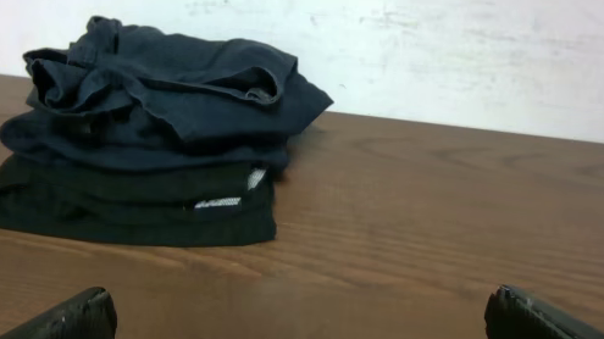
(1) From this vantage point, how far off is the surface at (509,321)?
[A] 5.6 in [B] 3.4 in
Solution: B
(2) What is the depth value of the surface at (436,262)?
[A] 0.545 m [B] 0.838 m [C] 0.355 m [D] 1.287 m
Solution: C
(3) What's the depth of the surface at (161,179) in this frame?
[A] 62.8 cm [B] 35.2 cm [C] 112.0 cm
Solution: B
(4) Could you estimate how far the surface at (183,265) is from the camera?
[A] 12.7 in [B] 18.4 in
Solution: A
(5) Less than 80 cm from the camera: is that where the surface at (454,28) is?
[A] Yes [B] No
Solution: A
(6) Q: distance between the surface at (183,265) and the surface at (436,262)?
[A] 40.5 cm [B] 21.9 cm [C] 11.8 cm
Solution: B
